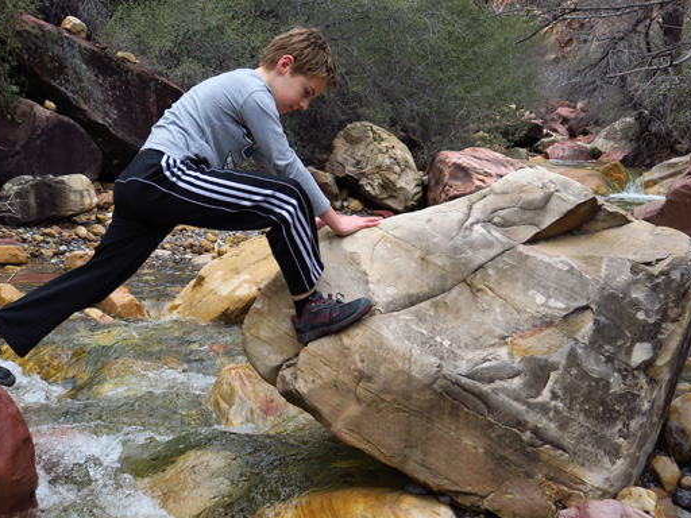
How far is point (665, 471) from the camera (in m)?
2.679
